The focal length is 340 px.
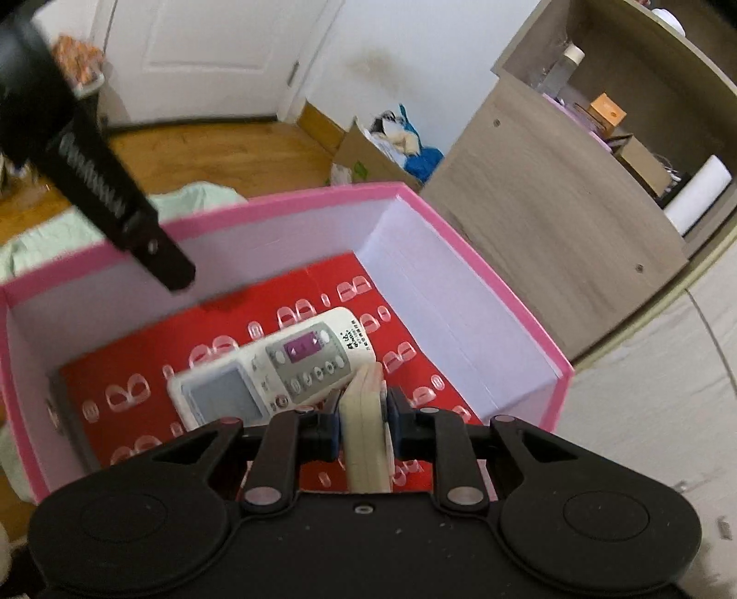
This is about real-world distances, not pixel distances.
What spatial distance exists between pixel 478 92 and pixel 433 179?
0.48m

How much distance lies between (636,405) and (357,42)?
144.1 centimetres

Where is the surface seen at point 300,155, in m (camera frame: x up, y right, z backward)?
(0.622, -0.235, -1.165)

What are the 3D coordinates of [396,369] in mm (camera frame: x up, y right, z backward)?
(-39, 27, -274)

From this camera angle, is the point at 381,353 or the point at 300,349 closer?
the point at 300,349

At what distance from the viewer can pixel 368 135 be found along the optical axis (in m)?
0.88

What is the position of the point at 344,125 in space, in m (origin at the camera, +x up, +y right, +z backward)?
(0.776, -0.074, -1.205)

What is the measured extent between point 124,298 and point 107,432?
0.07 meters

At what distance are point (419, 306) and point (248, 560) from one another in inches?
10.56

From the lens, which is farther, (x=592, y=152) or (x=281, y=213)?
(x=592, y=152)

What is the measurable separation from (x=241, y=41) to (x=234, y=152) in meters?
0.44

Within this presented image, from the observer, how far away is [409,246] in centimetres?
28.5

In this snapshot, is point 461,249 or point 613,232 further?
point 613,232

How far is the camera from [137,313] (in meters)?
0.16

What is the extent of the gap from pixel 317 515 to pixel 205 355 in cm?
16.6

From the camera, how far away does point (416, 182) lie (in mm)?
753

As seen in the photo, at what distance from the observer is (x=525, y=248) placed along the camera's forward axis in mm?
563

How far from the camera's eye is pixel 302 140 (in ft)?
4.11

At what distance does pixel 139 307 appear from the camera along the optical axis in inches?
6.36

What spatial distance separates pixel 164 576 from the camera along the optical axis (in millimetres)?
33

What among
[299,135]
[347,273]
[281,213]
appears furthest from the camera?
[299,135]

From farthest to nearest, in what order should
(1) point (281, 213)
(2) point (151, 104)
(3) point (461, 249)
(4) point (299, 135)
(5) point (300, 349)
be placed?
1. (4) point (299, 135)
2. (2) point (151, 104)
3. (3) point (461, 249)
4. (5) point (300, 349)
5. (1) point (281, 213)

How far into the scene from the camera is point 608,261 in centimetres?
46.0
